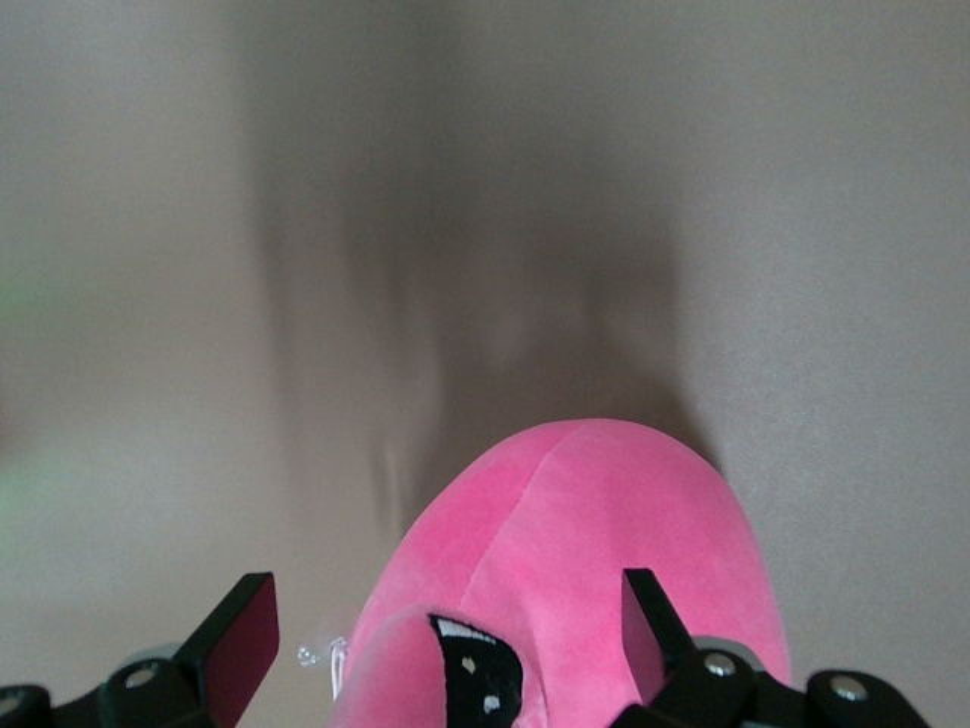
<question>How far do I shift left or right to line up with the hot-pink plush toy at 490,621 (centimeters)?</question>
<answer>Should be 1.1 cm right.</answer>
